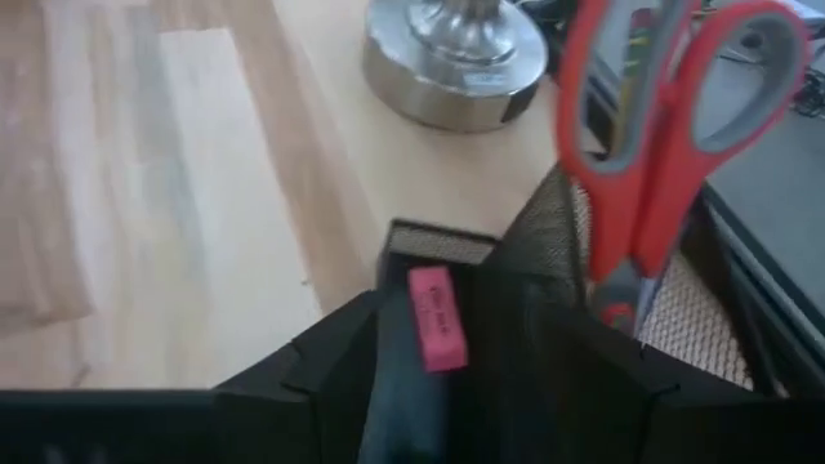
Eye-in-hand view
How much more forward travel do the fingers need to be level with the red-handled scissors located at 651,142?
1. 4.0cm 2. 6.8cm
1
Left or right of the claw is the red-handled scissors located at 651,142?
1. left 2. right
2
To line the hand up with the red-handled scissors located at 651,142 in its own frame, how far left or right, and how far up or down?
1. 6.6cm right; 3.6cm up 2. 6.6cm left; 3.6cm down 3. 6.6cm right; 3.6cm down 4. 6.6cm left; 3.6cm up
1
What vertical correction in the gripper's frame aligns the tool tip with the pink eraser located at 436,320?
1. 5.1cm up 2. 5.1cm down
2
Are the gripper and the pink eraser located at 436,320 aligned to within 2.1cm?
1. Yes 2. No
2
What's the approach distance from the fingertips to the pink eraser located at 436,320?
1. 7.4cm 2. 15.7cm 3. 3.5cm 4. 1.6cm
1
